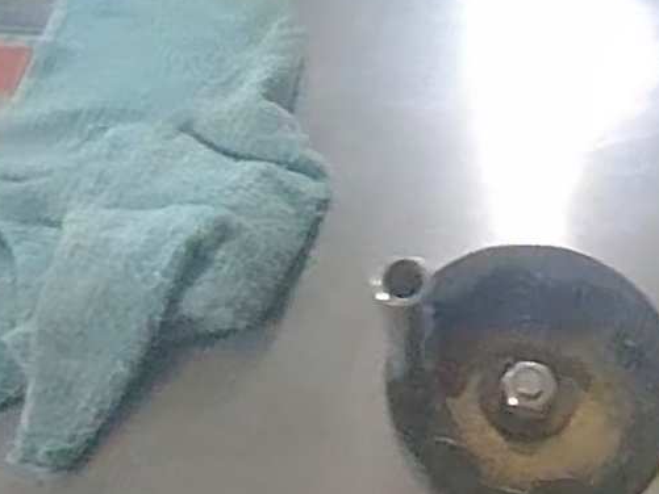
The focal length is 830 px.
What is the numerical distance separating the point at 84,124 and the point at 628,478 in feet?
1.107

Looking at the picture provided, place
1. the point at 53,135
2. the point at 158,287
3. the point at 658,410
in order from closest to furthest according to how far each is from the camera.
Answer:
the point at 658,410
the point at 158,287
the point at 53,135

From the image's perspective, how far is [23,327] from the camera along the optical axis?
1.266 feet

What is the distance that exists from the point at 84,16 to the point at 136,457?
0.269 metres

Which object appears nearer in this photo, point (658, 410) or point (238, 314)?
point (658, 410)

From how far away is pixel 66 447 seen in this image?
0.372 metres

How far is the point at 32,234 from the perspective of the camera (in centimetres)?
40.7

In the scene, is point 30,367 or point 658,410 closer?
point 658,410

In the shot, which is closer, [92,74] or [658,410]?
[658,410]

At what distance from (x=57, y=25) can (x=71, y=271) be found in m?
0.191

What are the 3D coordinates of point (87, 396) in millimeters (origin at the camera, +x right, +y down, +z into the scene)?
(-104, 65, 375)

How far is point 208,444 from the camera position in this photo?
39.2 centimetres

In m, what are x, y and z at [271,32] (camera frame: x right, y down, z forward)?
(-0.030, -0.118, 0.457)

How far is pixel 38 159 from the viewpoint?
1.456 feet

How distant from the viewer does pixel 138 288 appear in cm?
37.9

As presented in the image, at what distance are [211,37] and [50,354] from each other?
7.96 inches

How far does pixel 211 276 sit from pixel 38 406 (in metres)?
0.092

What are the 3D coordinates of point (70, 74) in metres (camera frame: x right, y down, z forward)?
(-0.147, -0.100, 0.488)

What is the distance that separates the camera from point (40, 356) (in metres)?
0.379

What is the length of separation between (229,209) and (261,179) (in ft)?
0.089

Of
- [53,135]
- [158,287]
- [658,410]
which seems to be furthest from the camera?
[53,135]

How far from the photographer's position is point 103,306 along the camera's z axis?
14.94 inches

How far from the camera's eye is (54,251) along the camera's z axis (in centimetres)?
39.7
